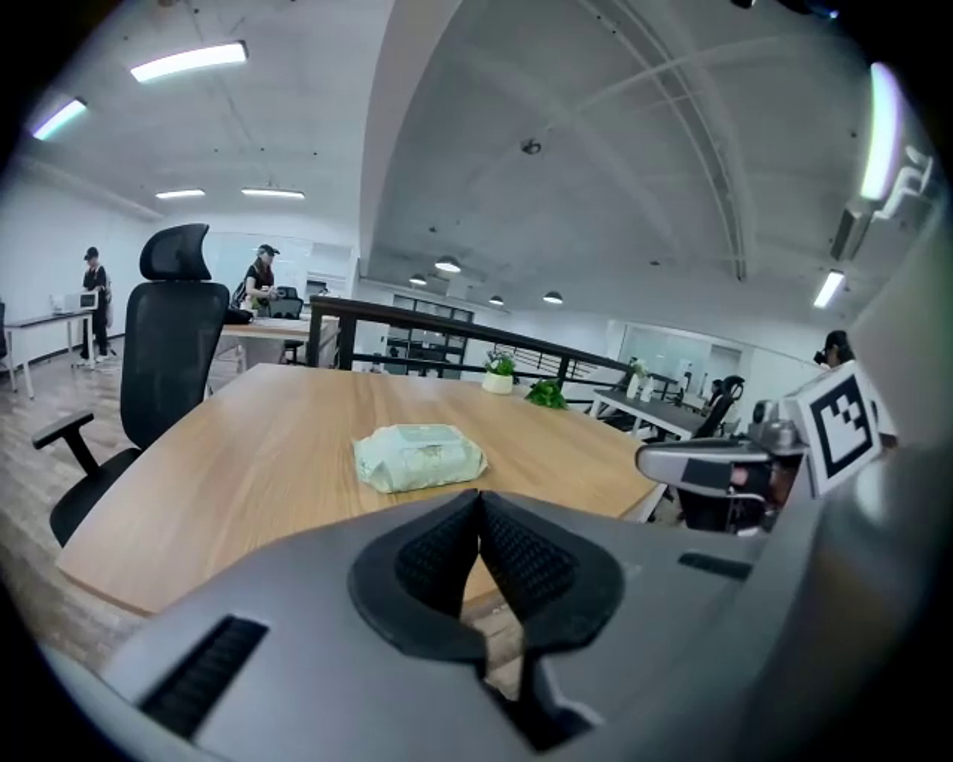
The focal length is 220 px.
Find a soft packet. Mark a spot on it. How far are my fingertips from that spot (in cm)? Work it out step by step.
Where the fingertips would meet: at (491, 483), depth ≈ 11.0 cm
Soft packet: at (420, 456), depth ≈ 27.8 cm
Forward = object depth − fingertip depth = 27.8 − 11.0 = 16.8 cm
Right of the fingertips ≈ -7.9 cm
Down from the fingertips ≈ 4.5 cm
Straight-line distance = √(forward² + right² + down²) = √(16.8² + (-7.9)² + 4.5²) = 19.1 cm
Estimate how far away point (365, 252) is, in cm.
379.5
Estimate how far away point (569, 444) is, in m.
0.549
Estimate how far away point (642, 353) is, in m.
5.205
